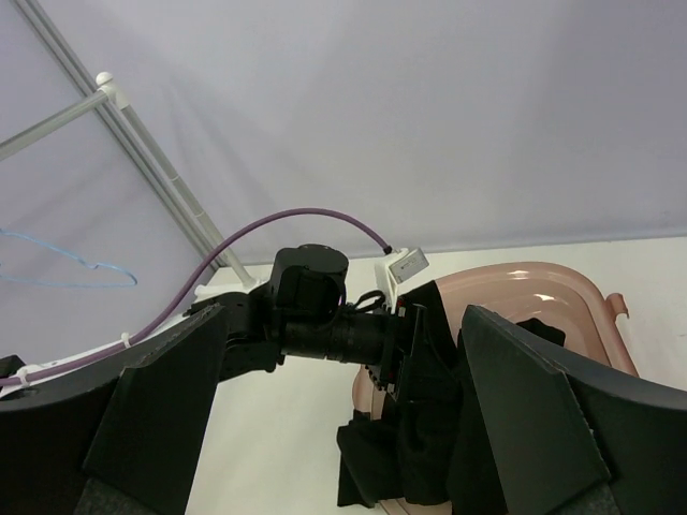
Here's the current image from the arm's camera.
From the camera's viewpoint, the closer of the point at 142,287 and the translucent pink oval plastic tub @ 558,291 is the translucent pink oval plastic tub @ 558,291.
Between the translucent pink oval plastic tub @ 558,291 and the small white block @ 407,263, the distance is 32.4 cm.
The camera sees the small white block @ 407,263 at a depth of 44.8 cm.
With the point at 180,450 set to zero depth, the point at 345,370 sits at 66.4 cm.
The actual distance between the point at 164,273 and the point at 180,450 is close to 109.0 cm.
